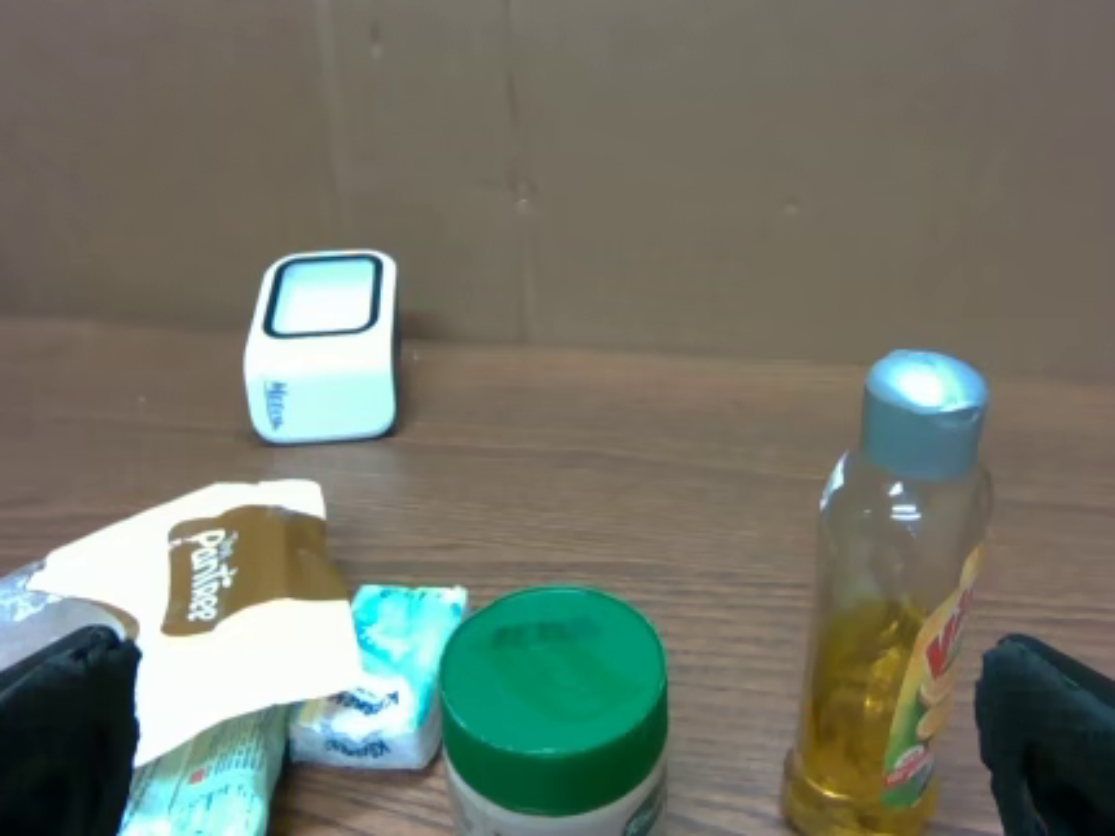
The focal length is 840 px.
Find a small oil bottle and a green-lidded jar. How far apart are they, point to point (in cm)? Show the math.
Small oil bottle: pixel (909, 487), depth ≈ 22.1 cm
Green-lidded jar: pixel (552, 663), depth ≈ 23.3 cm
Gap in the image plane ≈ 10.7 cm
Depth gap = 23.3 − 22.1 = 1.2 cm
Total distance = √(gap in the image plane² + depth gap²) = √(10.7² + 1.2²) = 10.8 cm
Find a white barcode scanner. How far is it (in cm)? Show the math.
Location: (322, 345)
Edges: (247, 346), (397, 346)
Size in pixels = 397 − 247 = 150 px
Physical size ≈ 9.1 cm
Depth = focal length × physical size / size in pixels = 840 × 9.1 / 150 = 51.0 cm
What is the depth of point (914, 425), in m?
0.212
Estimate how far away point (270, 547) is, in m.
0.327
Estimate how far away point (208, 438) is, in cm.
53.6
